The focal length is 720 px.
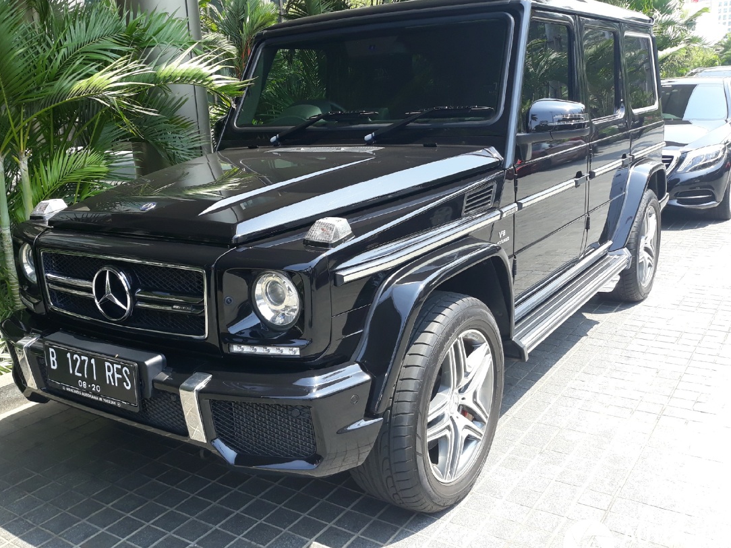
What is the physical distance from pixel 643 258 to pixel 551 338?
1.19 m

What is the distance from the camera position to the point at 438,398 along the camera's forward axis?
114 inches

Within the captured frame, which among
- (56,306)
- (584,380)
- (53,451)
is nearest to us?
(56,306)

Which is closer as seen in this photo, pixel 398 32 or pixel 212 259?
pixel 212 259

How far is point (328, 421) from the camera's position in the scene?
2315mm

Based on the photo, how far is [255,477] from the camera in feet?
10.9

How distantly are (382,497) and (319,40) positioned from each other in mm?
2421

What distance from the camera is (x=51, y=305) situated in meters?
2.96

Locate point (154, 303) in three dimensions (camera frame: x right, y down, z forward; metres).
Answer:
(-0.76, 0.11, 2.57)

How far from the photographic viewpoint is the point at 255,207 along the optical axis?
8.58ft

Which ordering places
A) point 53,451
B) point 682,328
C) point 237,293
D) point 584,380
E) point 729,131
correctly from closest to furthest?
point 237,293
point 53,451
point 584,380
point 682,328
point 729,131

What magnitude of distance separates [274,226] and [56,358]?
1046mm

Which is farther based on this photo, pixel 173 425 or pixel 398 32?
pixel 398 32

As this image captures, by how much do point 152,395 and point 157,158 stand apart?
12.2ft

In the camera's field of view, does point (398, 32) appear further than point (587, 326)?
No

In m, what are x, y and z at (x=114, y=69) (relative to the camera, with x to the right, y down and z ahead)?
(-1.56, -1.28, 4.41)

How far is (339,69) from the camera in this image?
149 inches

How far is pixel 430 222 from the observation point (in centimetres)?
285

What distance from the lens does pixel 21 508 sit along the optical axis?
3056mm

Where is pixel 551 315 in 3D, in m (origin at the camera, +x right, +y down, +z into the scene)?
(0.96, 0.22, 3.78)

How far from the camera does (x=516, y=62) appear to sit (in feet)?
11.1

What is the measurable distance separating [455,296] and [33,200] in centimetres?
295

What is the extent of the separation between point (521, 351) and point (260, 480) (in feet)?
4.36
